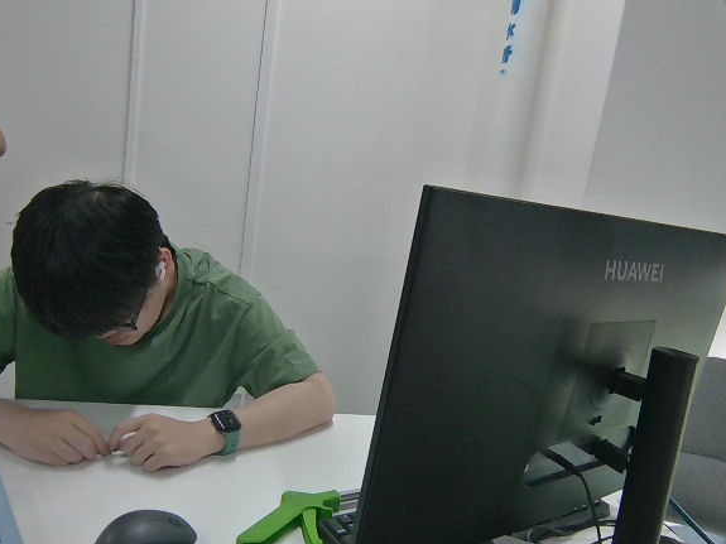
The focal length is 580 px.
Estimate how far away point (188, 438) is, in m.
0.84
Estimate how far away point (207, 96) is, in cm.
203.8
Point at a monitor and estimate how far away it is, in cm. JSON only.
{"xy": [532, 299], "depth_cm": 48.4}
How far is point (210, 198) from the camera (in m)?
2.12
